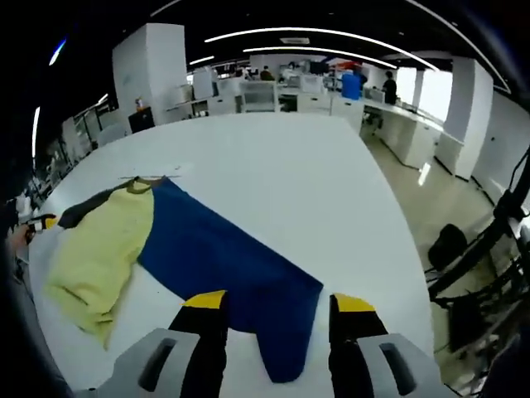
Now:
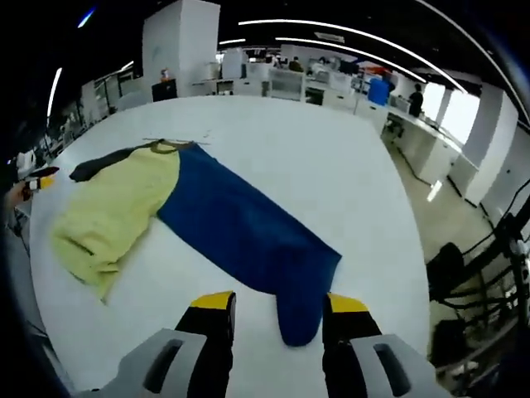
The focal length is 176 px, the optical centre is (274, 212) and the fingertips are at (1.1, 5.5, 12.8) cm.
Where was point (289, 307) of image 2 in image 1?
[272, 344]
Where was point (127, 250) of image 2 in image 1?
[116, 300]
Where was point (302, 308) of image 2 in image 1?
[286, 344]
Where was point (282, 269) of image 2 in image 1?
[260, 307]
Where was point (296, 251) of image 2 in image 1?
[274, 287]
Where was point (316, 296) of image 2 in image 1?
[300, 329]
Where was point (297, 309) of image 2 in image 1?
[279, 347]
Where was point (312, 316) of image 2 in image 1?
[298, 350]
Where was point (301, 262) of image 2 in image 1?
[278, 298]
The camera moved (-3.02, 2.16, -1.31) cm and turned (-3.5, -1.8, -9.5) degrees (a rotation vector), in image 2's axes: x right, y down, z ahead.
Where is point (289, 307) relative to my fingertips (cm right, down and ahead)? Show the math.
In image 1: (272, 344)
Lens distortion: too large to triangulate
Depth ~ 14.6 cm
Right of the camera ~ 1.4 cm
Down from the camera ~ 8.7 cm
Offset = (right, down, depth) - fingertips = (1.4, 8.7, 14.6) - (1.1, 5.5, 12.8) = (0.3, 3.2, 1.8) cm
Between the fingers? no
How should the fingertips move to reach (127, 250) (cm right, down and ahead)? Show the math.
In image 1: (116, 300)
Lens distortion: too large to triangulate
Depth ~ 15.5 cm
Right of the camera ~ -17.9 cm
Down from the camera ~ 4.6 cm
Offset = (right, down, depth) - fingertips = (-17.9, 4.6, 15.5) - (1.1, 5.5, 12.8) = (-19.0, -0.9, 2.7) cm
Between the fingers? no
